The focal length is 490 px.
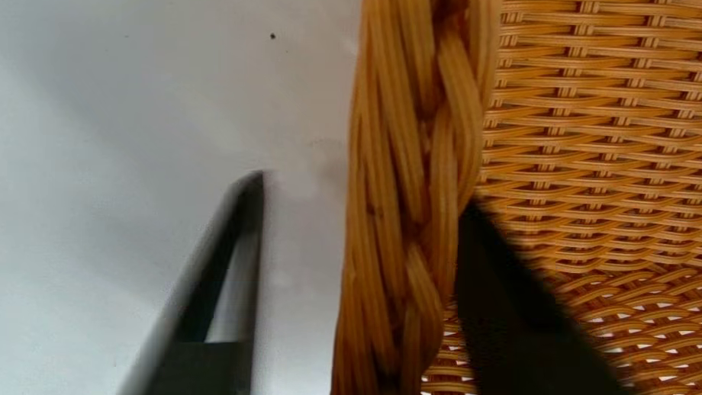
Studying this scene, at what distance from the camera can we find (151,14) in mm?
119

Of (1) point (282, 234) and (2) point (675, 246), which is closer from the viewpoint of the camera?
(1) point (282, 234)

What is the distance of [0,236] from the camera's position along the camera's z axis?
13.1 centimetres

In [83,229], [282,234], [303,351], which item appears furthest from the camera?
[303,351]

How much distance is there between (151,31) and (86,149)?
0.036 metres

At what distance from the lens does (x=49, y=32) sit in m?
0.114

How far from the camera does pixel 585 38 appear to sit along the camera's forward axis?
151 millimetres

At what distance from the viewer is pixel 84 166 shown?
5.11 inches

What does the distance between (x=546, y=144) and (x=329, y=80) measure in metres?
0.074

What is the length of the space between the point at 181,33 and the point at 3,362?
11.9cm

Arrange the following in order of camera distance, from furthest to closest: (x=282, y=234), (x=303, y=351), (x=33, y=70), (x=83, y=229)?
(x=303, y=351) → (x=282, y=234) → (x=83, y=229) → (x=33, y=70)

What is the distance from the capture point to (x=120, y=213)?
13.9 cm

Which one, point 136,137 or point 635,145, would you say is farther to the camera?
point 635,145

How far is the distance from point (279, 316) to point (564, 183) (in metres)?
0.107

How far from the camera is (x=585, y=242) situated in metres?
0.178

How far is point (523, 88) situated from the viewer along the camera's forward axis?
0.154 m

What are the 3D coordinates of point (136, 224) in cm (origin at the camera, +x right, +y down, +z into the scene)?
(-6.4, 0.8, 14.1)

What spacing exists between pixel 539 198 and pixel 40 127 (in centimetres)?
15.2

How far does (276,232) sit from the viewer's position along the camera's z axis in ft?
0.516

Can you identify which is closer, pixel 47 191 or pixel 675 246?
pixel 47 191

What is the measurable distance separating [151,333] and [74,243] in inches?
1.62

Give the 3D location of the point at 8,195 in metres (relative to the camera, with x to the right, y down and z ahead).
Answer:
(-0.093, -0.001, 0.127)

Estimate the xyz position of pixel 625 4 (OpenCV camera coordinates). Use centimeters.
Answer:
(8.0, -5.6, 14.9)
